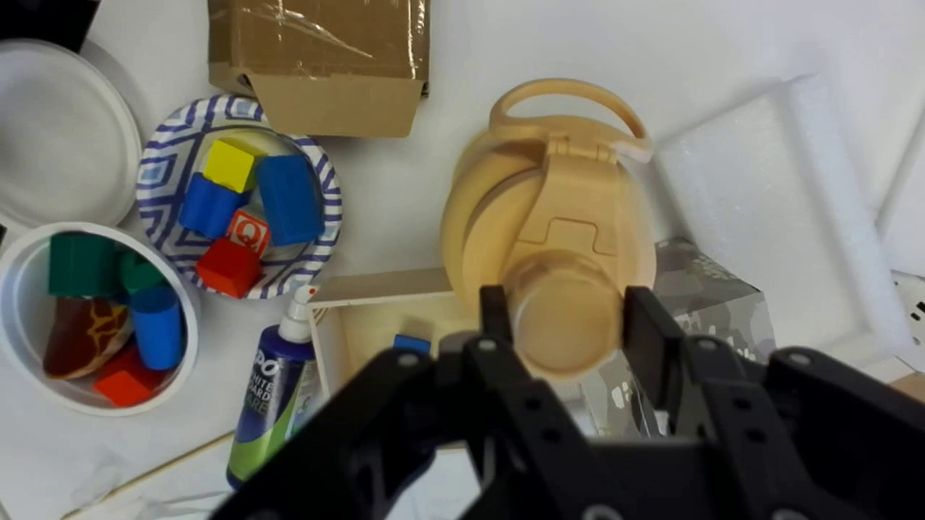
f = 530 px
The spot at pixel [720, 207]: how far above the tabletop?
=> about 19 millimetres
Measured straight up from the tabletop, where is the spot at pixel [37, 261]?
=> about 36 millimetres
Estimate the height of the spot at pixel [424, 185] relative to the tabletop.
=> about 0 millimetres
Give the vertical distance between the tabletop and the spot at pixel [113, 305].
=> about 47 millimetres
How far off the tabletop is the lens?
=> about 403 millimetres
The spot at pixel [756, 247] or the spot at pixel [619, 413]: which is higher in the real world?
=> the spot at pixel [619, 413]
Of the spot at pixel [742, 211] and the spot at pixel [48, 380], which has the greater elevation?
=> the spot at pixel [48, 380]
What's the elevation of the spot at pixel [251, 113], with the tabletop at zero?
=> about 32 millimetres
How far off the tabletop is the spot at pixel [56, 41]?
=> about 0 millimetres
